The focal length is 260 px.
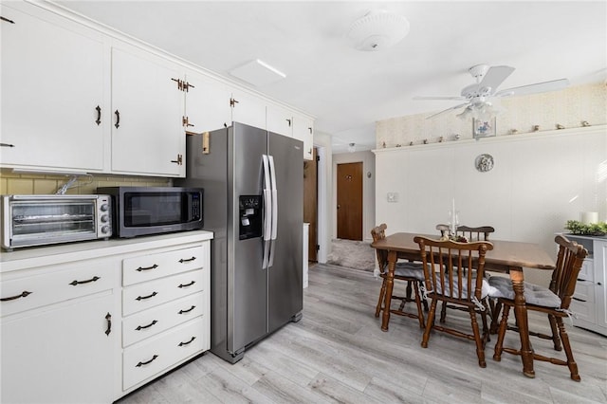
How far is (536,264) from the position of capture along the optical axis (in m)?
1.83

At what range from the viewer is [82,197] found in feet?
5.42

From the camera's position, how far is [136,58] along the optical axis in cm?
204

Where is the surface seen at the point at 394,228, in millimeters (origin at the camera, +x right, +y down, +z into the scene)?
(1468, 423, 4246)

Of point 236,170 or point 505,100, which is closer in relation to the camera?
point 236,170

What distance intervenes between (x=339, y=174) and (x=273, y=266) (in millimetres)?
5664

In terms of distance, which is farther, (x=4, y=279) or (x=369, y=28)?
(x=369, y=28)

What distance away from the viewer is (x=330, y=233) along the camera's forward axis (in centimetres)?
532

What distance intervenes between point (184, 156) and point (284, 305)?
1.64 m

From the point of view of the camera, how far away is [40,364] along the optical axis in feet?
4.28

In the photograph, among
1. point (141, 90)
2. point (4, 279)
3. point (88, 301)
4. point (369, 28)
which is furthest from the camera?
point (141, 90)

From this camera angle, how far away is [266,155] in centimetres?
219

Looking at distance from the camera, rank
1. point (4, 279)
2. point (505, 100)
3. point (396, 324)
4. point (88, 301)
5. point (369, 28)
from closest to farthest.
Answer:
point (4, 279) → point (88, 301) → point (369, 28) → point (396, 324) → point (505, 100)

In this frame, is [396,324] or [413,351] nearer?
[413,351]

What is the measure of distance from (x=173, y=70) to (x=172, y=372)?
2408mm

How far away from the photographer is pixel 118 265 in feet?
5.18

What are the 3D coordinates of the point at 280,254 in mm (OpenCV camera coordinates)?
(-212, 479, 2387)

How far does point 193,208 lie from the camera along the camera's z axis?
2.10 metres

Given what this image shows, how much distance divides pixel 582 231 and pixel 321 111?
125 inches

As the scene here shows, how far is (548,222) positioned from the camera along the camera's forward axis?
3.10m

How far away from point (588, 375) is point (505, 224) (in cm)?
185

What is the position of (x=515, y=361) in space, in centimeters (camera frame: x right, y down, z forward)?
(164, 124, 203)

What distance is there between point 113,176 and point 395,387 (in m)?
2.68
